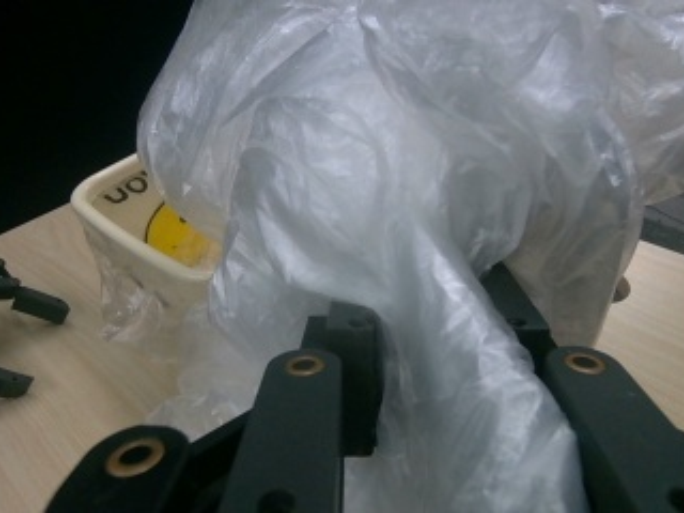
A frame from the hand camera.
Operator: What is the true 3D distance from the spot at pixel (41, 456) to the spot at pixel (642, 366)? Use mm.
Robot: My estimate is 434 mm.
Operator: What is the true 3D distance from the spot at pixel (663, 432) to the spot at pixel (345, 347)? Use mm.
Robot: My estimate is 47 mm.
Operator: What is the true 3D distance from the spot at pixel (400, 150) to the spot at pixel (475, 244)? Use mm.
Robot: My estimate is 24 mm.
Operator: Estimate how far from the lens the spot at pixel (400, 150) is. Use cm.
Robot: It's roughly 9.1 cm from the lens.
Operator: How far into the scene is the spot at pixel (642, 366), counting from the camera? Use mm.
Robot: 333 mm from the camera.
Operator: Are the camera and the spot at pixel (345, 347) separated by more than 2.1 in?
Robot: yes
